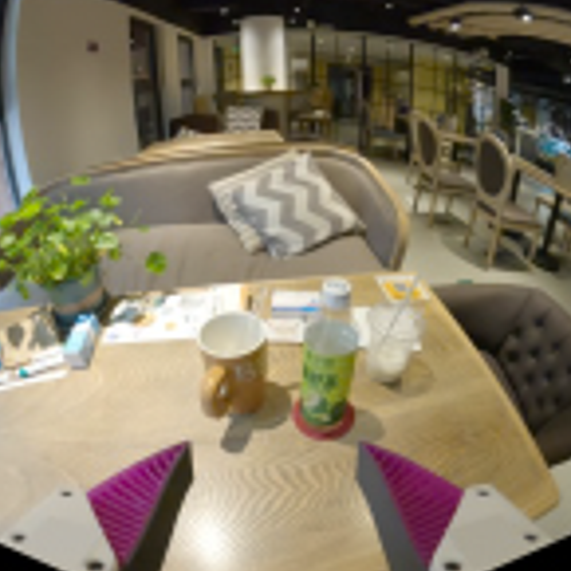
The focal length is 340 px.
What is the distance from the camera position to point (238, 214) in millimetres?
1426

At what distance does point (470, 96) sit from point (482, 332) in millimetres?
6776

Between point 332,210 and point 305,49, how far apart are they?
5597 mm

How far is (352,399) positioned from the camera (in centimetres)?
48.8

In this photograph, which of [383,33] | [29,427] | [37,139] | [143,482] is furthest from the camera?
[383,33]

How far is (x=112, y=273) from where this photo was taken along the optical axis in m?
1.235

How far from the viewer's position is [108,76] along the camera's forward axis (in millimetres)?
2369

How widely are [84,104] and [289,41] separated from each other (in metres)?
4.630

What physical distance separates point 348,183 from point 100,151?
7.088 feet

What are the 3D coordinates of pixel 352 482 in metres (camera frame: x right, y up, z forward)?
(0.086, -0.244, 0.374)

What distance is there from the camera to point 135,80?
10.234 ft

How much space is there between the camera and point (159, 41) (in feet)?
11.854

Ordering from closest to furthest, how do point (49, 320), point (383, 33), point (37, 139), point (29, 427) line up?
1. point (29, 427)
2. point (49, 320)
3. point (37, 139)
4. point (383, 33)

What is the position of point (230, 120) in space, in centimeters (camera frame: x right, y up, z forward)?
(-64.3, 199.9, 375.7)

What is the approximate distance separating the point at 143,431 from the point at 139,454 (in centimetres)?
4.1

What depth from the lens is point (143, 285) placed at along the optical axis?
3.786 feet

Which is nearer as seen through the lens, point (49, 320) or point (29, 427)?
point (29, 427)

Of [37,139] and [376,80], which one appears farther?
[376,80]

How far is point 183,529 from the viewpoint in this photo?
12.38 inches

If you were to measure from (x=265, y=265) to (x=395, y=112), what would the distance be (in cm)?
592.1

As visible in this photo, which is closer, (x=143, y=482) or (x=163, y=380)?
(x=143, y=482)

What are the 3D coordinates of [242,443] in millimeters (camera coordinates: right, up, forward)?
(-58, -210, 426)

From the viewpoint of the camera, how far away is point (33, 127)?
4.782 ft
